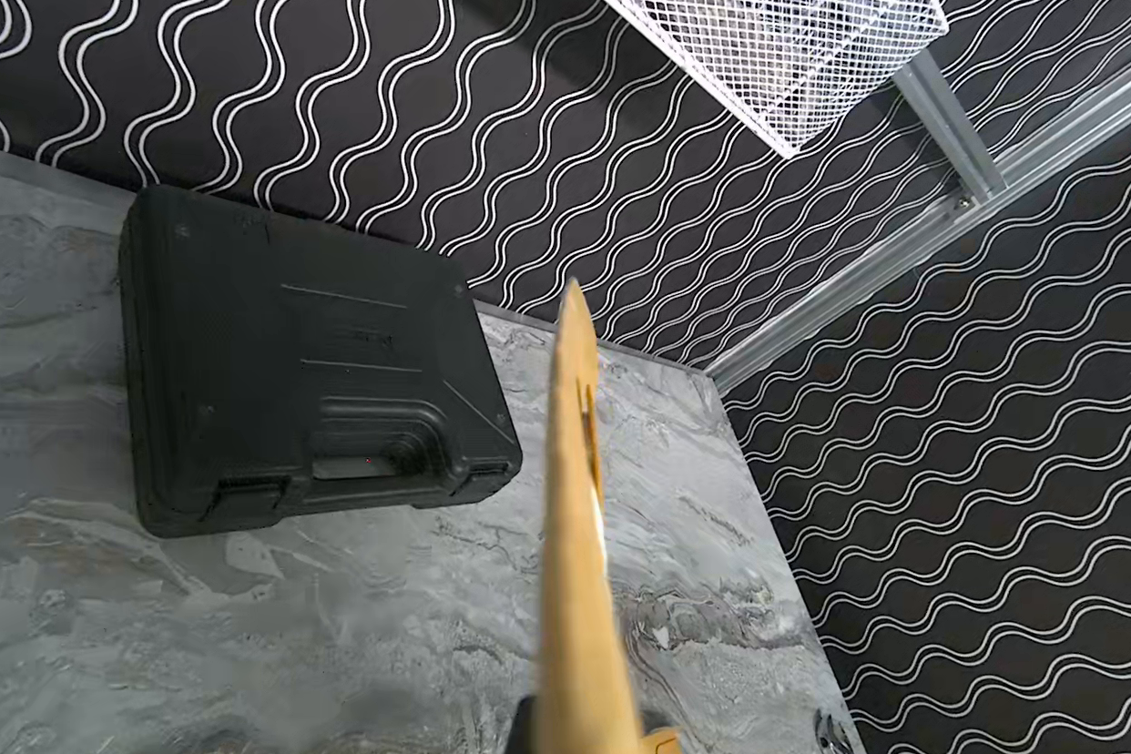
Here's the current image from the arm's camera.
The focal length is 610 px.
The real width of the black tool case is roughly 22.2 cm.
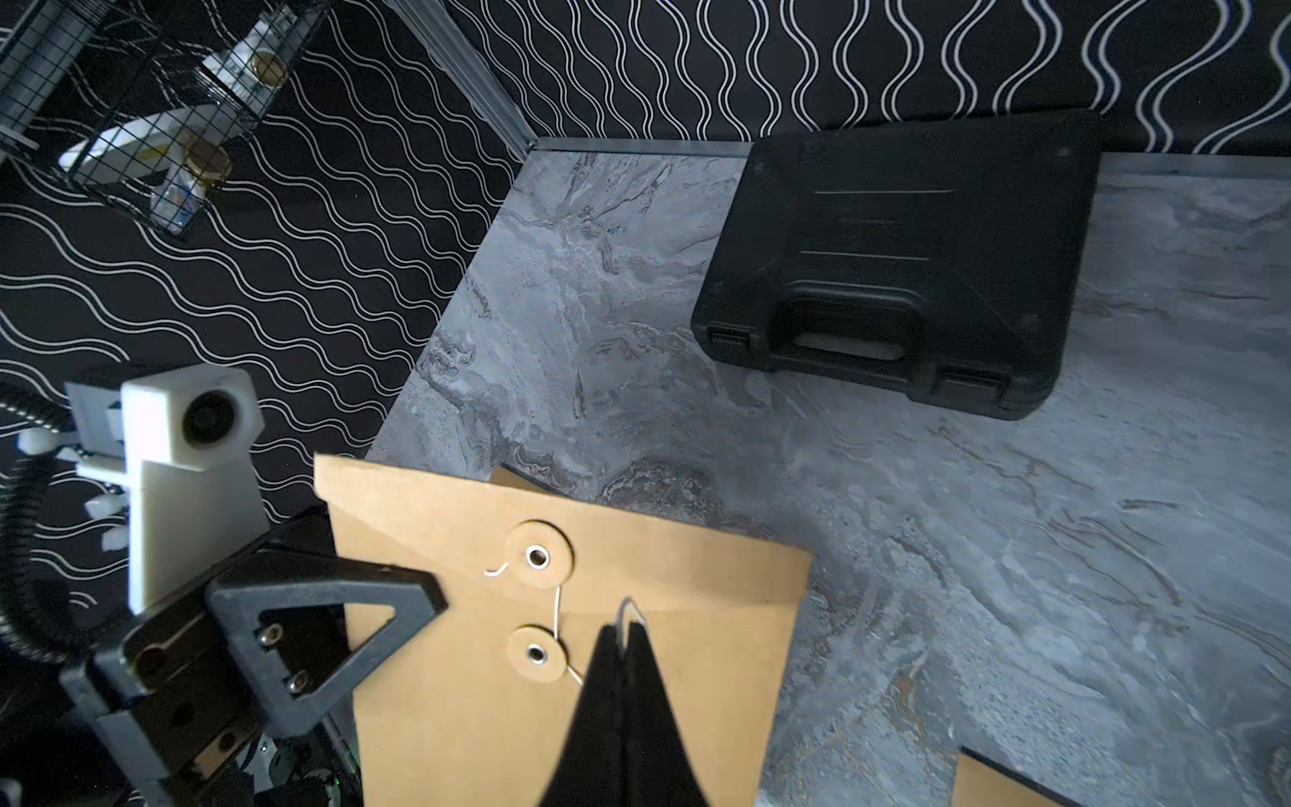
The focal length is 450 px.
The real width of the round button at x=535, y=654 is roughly 2.3 cm.
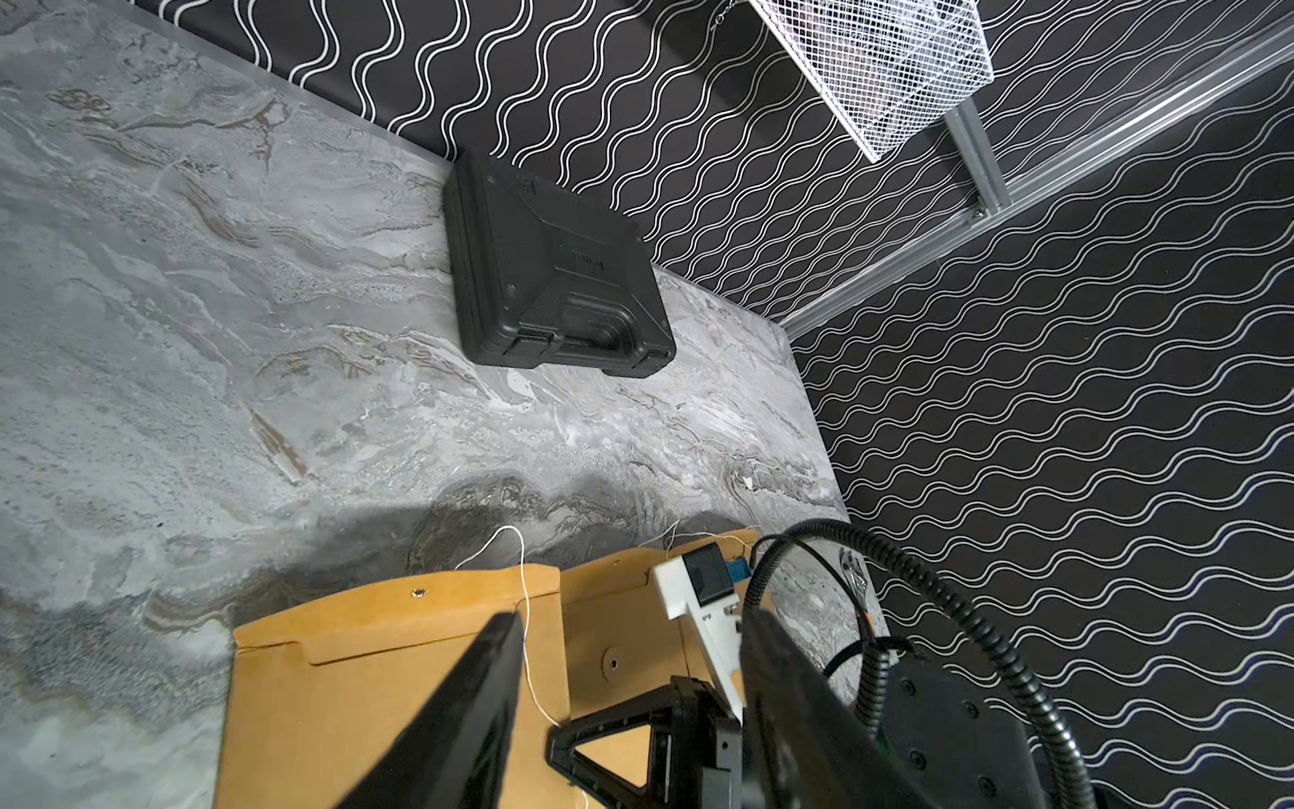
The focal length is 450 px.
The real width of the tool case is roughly 22.4 cm.
